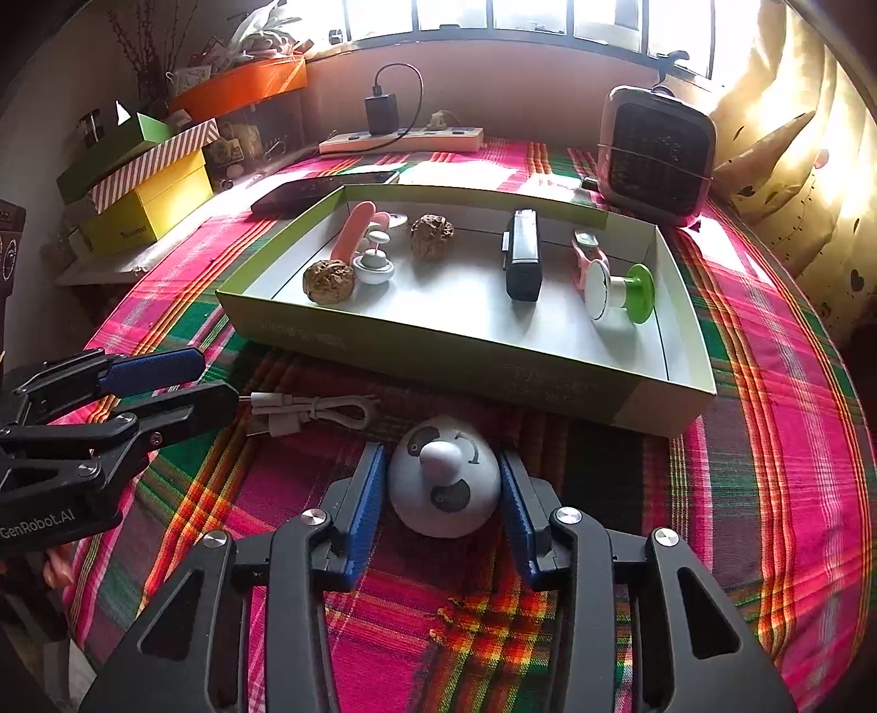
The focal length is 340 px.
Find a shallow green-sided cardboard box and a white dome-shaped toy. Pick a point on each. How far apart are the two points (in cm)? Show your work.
Shallow green-sided cardboard box: at (438, 351), depth: about 12.9 cm
White dome-shaped toy: at (445, 487), depth: about 10.3 cm
Difference across the image: about 4.5 cm
Depth difference = 12.9 - 10.3 = 2.6 cm
Straight-line distance = sqrt(difference across the image^2 + depth difference^2) = sqrt(4.5^2 + 2.6^2) = 5.2 cm
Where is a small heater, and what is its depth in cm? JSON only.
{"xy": [655, 156], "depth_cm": 21.5}
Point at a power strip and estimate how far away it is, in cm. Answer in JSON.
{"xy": [403, 145], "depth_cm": 41.9}
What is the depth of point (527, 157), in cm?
39.4
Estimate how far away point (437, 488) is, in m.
0.103
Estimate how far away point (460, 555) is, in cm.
10.6
